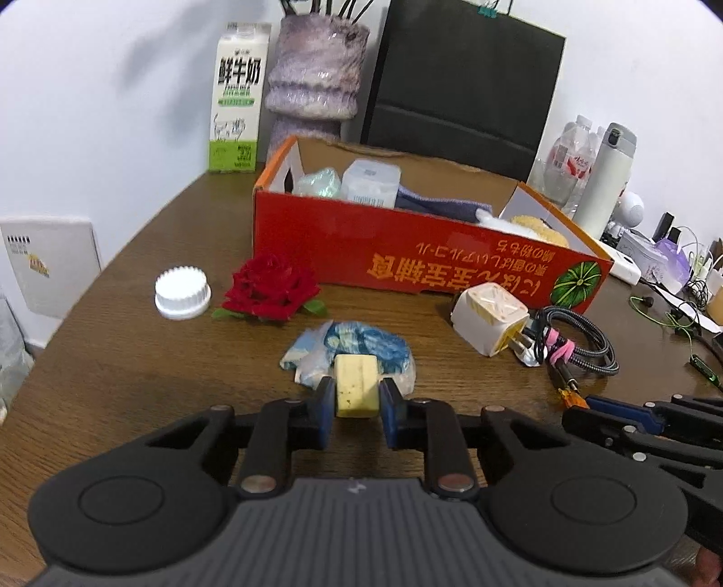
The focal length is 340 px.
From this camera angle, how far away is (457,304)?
24.0 cm

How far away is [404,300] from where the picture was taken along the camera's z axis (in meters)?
0.27

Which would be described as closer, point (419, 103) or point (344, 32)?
point (344, 32)

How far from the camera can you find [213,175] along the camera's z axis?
43.5cm

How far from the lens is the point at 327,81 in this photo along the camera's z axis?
365 millimetres

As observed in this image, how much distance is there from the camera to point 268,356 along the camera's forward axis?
19.7 cm

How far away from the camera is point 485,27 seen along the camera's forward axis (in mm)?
333

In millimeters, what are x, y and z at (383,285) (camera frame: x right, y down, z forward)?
(20, -13, 265)

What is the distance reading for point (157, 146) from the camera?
1.662 ft

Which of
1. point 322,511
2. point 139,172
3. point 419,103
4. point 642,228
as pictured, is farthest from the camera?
point 642,228

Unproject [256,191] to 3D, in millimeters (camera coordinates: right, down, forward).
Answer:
(-68, -75, 211)

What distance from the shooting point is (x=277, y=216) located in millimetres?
222

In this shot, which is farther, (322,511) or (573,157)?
(573,157)

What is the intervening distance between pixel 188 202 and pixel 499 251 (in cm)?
33.8

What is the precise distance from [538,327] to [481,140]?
1.067 ft

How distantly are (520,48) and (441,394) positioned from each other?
48.3cm

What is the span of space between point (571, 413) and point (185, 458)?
0.635 feet

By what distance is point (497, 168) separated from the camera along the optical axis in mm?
452

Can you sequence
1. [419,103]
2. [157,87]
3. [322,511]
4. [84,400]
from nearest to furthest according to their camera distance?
1. [322,511]
2. [84,400]
3. [419,103]
4. [157,87]

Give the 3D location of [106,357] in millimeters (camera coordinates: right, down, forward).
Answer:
(-156, 34, 165)

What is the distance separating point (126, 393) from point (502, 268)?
0.28 metres

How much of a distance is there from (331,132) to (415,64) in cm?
15.5

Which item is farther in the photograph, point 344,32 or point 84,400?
point 344,32
